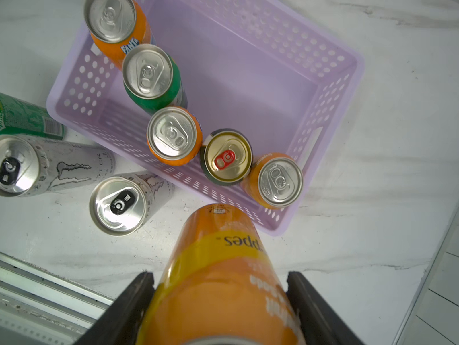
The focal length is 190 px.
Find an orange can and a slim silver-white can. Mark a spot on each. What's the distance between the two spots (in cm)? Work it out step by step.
Orange can: pixel (221, 301), depth: about 6.2 cm
Slim silver-white can: pixel (25, 166), depth: about 18.2 cm
Offset across the image: about 18.9 cm
Depth offset = 18.2 - 6.2 = 12.0 cm
Straight-line distance = sqrt(offset across the image^2 + depth offset^2) = sqrt(18.9^2 + 12.0^2) = 22.4 cm
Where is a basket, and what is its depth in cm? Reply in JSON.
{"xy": [270, 77], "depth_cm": 33.0}
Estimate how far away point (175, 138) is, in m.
0.215
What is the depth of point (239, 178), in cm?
22.4
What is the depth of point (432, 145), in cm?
35.6
